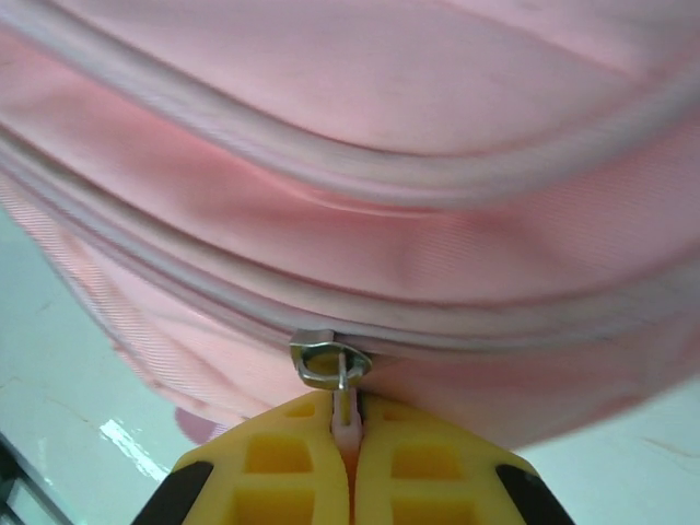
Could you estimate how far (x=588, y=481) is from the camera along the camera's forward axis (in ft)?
0.522

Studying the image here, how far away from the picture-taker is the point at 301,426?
7.5cm

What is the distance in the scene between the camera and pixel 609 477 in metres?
0.157

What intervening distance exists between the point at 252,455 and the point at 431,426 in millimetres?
31

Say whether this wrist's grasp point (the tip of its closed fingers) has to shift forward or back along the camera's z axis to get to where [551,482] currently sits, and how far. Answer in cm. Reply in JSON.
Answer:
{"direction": "forward", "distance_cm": 7.0}

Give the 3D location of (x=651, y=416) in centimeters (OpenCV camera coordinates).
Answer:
(10.8, 5.5, 15.2)

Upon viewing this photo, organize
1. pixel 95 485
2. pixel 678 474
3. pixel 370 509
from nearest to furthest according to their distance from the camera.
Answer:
1. pixel 370 509
2. pixel 678 474
3. pixel 95 485

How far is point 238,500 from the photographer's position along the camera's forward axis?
58mm

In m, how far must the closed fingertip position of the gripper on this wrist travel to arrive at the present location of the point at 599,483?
0.122

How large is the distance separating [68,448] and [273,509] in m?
0.270

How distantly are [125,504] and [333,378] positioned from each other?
0.234 m

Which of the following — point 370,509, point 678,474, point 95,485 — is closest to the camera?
point 370,509

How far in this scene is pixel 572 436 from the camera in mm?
161

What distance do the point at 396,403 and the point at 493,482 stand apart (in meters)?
0.029

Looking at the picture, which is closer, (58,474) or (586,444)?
(586,444)

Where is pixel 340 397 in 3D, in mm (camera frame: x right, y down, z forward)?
(-1, 25, 81)

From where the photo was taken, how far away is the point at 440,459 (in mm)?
70

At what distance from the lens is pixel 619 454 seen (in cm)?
15.6

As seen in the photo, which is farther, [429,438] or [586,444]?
[586,444]

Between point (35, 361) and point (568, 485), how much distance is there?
305 mm

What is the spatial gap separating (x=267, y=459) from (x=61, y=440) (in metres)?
0.264

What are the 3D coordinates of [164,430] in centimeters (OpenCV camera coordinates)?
(-10.0, 9.2, 23.3)

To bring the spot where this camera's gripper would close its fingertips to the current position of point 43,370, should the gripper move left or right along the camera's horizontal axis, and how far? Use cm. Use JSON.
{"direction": "left", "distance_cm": 19.4}

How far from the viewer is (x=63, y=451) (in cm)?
26.3

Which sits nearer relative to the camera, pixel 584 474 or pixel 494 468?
pixel 494 468

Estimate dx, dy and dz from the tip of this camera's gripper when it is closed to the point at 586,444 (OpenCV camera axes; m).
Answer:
(0.088, 0.034, 0.065)

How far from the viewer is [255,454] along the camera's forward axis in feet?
0.224
